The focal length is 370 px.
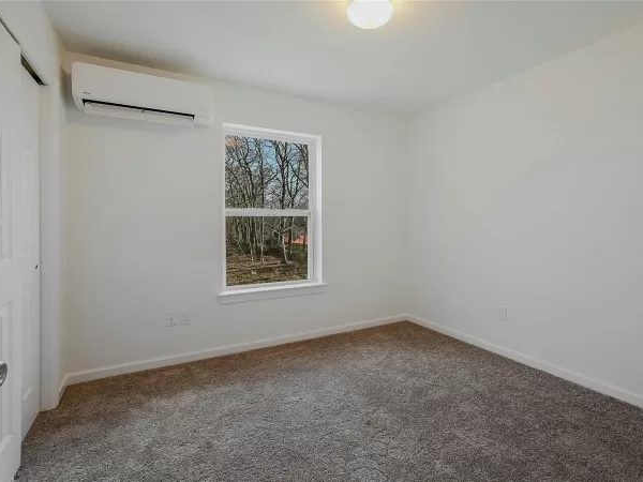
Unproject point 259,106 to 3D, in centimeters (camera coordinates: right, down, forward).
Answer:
(-55, -120, 332)

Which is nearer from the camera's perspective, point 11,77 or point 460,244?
point 11,77

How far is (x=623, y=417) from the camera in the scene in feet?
6.97

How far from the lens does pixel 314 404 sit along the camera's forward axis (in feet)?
7.75

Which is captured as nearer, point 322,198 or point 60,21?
point 60,21

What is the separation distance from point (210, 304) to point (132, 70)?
1.94 meters

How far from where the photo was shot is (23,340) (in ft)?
6.32

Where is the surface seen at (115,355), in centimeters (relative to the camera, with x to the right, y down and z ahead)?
(-156, 86, 285)

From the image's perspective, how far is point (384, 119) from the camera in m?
4.00

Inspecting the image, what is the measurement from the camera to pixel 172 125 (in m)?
2.97

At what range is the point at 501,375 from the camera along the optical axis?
274cm

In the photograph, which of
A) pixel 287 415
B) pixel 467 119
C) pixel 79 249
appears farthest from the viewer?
pixel 467 119

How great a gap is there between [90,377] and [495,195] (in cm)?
354

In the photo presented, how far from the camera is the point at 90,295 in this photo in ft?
9.05

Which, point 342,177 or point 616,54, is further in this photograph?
point 342,177

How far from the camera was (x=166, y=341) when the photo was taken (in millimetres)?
3030

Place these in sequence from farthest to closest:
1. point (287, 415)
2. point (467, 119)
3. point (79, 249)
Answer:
point (467, 119) → point (79, 249) → point (287, 415)

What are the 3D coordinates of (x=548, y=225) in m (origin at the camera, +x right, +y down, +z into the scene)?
(1.75, -0.12, 2.77)

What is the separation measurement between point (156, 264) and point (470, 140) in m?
2.96

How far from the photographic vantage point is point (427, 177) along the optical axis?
12.8ft

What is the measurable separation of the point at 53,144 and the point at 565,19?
3153 millimetres

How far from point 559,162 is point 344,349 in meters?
2.32

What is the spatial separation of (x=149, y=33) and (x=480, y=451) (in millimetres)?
3128
